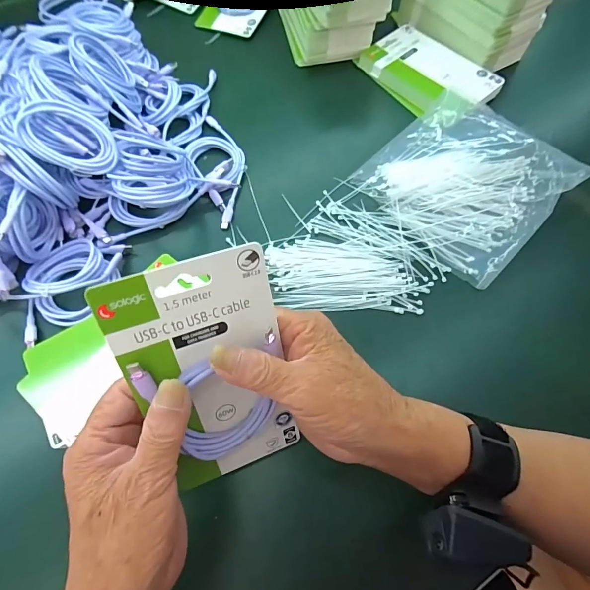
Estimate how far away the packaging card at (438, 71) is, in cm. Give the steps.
Edge pixels: (375, 42), (485, 103)
Real size ≈ 17.9 cm
Apparent size = √((485 − 375)² + (103 − 42)²) = 126 px
Focal length ≈ 370 px
Depth = focal length × real size ÷ apparent size = 370 × 17.9 ÷ 126 = 52.6 cm
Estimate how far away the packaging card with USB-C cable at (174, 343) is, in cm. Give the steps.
Edge pixels: (166, 263), (232, 471)
Real size ≈ 14.5 cm
Apparent size = √((232 − 166)² + (471 − 263)²) = 218 px
Depth = focal length × real size ÷ apparent size = 370 × 14.5 ÷ 218 = 24.6 cm
